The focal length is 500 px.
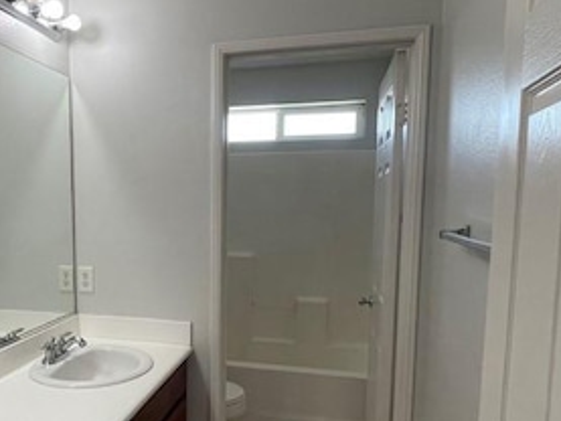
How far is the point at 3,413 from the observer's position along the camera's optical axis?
1.27 m

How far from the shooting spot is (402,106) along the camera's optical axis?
85.8 inches

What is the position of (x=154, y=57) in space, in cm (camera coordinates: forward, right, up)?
(205, -54, 62)

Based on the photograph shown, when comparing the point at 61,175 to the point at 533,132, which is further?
the point at 61,175

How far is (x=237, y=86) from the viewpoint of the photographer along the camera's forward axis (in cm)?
375

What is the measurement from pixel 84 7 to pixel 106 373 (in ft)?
5.09

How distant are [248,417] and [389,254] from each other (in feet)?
5.14

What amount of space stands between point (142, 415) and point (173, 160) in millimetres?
1016

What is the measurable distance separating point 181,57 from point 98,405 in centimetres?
138

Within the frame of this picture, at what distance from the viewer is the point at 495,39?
4.47 ft

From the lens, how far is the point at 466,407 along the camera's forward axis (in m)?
1.42

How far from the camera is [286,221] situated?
3688mm

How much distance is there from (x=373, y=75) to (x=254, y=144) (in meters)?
0.91

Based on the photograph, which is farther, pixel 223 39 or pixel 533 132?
pixel 223 39

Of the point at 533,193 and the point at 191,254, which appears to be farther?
the point at 191,254

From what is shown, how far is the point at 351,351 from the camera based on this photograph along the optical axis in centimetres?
361

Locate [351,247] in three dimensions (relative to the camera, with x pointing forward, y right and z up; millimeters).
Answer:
(3648, 440, -279)

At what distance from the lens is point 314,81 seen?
369 centimetres

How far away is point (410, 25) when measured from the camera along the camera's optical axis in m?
2.00

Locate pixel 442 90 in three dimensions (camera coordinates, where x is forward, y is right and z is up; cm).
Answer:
(192, 52, 40)

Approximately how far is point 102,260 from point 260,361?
1.84 metres
